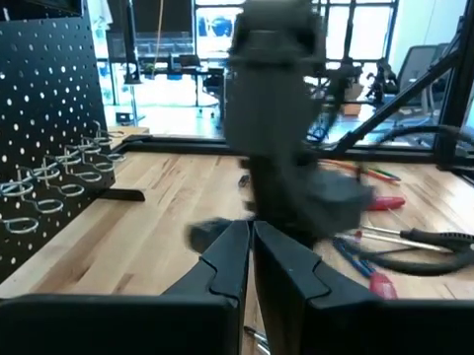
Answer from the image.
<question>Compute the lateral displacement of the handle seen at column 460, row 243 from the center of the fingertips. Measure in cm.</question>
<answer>right by 29.3</answer>
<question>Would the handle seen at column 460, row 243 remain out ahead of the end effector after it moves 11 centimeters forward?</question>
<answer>yes</answer>
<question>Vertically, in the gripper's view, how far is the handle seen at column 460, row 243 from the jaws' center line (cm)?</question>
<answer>down by 15.4</answer>
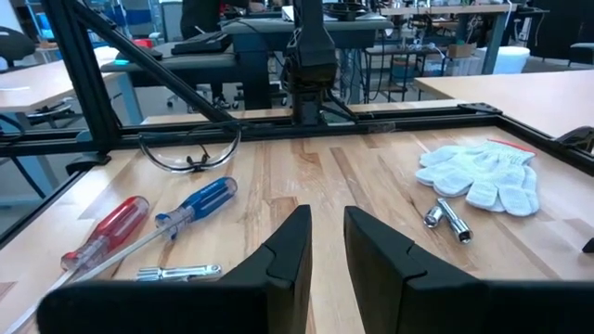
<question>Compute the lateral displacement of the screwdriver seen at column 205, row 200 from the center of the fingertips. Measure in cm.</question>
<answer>left by 12.1</answer>
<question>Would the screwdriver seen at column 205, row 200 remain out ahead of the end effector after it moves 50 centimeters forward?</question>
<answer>no</answer>
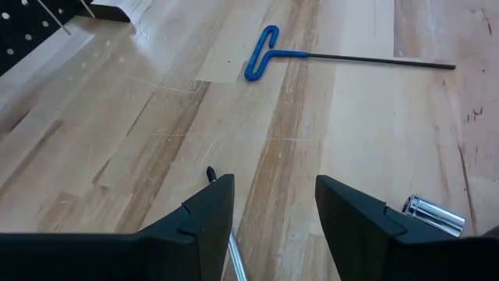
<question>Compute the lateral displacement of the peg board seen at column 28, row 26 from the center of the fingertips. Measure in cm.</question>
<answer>left by 27.5</answer>
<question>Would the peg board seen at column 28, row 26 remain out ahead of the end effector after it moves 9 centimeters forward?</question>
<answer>yes</answer>
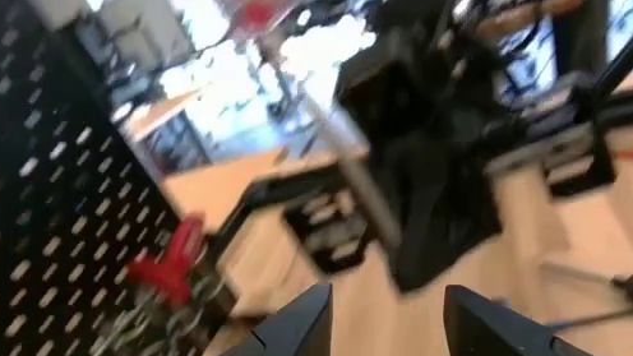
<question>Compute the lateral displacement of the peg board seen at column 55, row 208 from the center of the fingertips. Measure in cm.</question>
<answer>left by 22.7</answer>
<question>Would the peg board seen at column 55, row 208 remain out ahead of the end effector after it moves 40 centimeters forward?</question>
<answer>no</answer>
